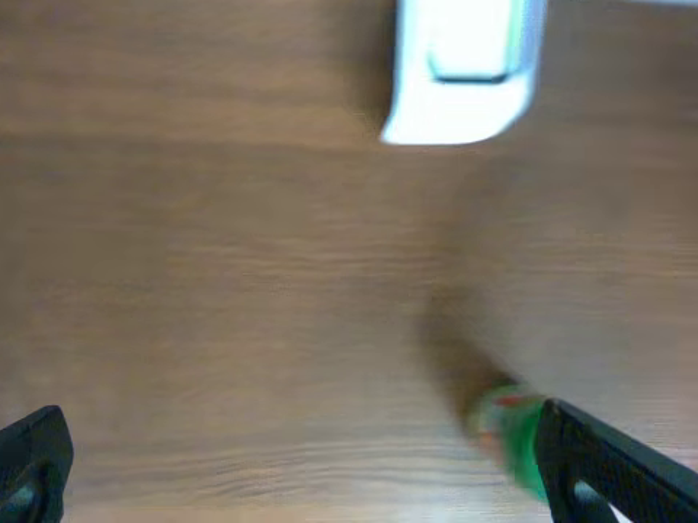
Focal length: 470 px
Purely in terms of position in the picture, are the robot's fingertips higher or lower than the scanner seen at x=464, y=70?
lower
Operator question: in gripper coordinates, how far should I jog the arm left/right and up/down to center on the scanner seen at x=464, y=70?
4.2 inches to the right, then 1.9 inches up
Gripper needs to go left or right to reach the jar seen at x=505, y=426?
right
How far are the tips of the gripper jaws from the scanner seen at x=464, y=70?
11.8 inches
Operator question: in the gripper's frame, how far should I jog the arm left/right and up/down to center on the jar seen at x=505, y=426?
5.5 inches to the right, then 7.0 inches down
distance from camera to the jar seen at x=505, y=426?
13.0 inches
